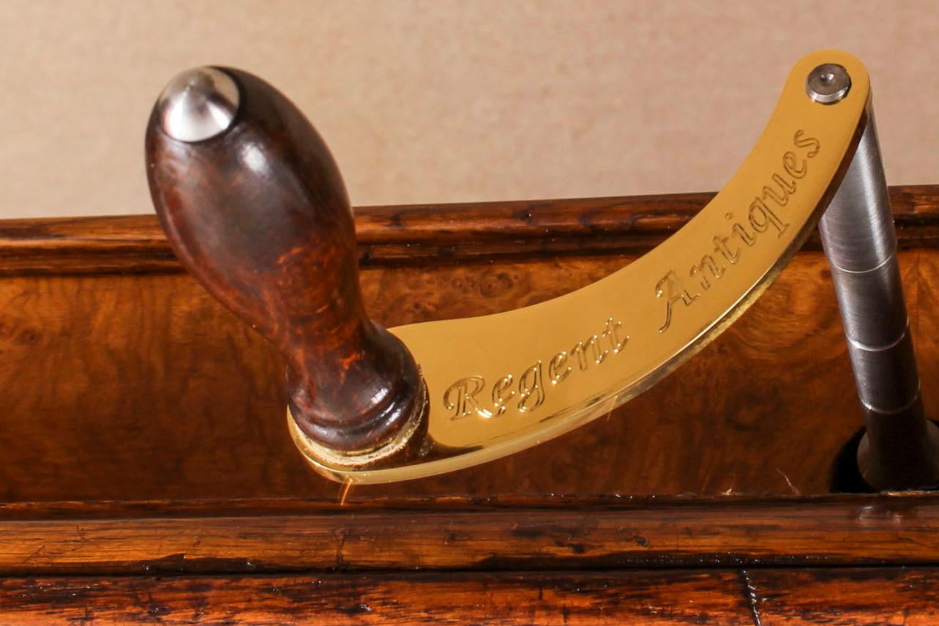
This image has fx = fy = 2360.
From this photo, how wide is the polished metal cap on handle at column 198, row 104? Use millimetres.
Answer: 15 mm
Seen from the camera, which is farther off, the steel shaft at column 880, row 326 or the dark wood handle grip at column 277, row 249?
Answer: The steel shaft
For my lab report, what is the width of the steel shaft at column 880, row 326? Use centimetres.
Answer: 1.4 cm
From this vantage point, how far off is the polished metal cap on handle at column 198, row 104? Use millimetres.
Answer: 399 mm
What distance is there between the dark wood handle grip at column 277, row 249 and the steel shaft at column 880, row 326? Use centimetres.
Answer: 14.0 cm
